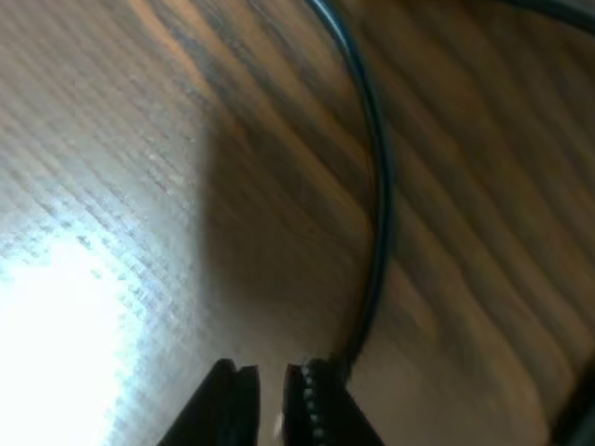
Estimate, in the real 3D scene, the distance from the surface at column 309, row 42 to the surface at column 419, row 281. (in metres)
approx. 0.071 m
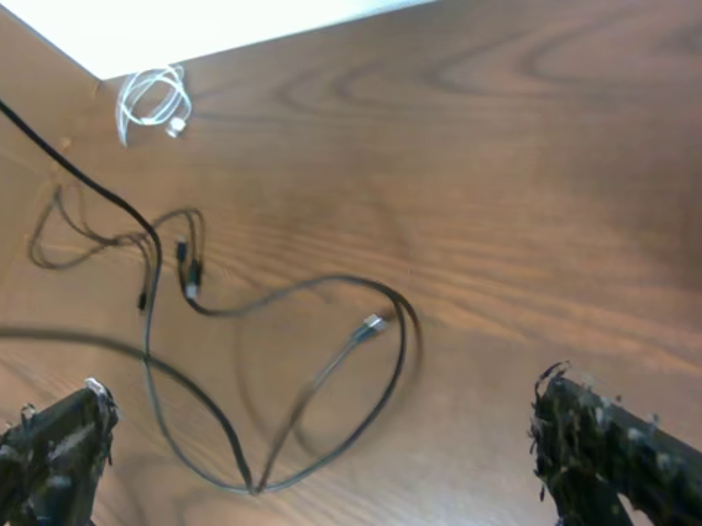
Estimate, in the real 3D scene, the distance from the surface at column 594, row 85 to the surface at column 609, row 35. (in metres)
approx. 0.048 m
